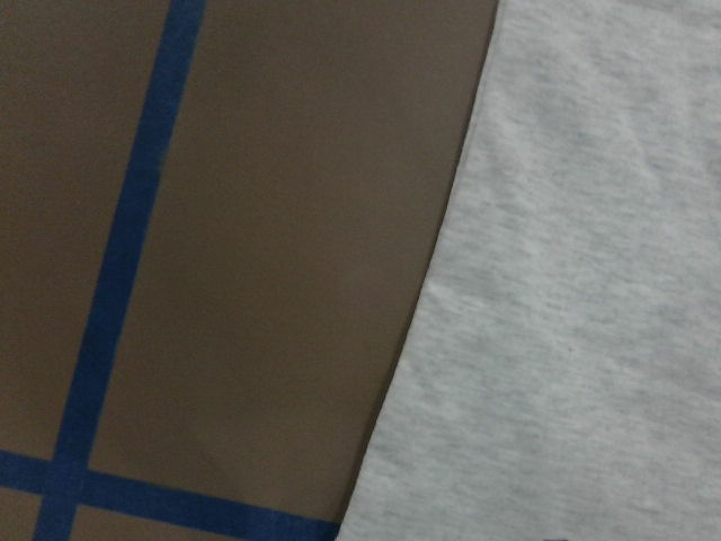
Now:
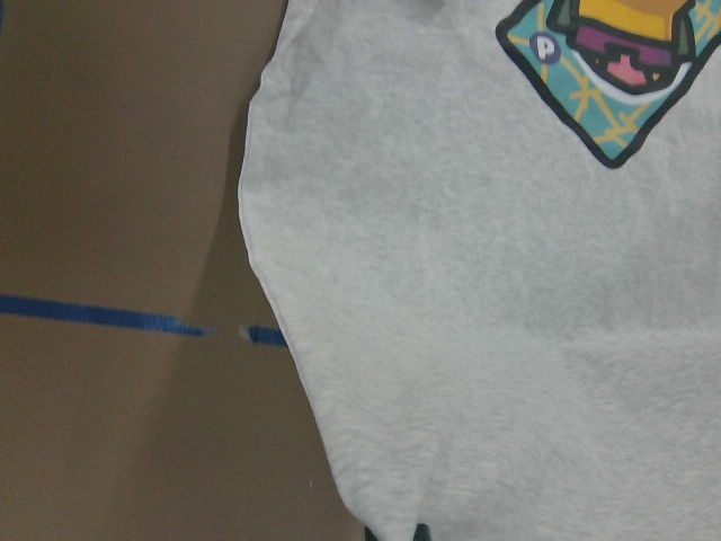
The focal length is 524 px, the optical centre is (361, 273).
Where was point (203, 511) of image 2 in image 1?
out of view
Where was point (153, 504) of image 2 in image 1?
out of view
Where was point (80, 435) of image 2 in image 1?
out of view
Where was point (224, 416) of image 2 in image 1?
out of view
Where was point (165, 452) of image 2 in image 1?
out of view
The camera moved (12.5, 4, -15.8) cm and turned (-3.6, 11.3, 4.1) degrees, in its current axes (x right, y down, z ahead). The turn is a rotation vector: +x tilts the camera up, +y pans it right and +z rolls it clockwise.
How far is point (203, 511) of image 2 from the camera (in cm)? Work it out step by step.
Same point in image 1: out of view, so can't triangulate
Depth by eye ≈ 31.5 cm
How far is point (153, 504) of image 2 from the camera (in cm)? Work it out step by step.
Same point in image 1: out of view, so can't triangulate
Depth by eye ≈ 30.8 cm
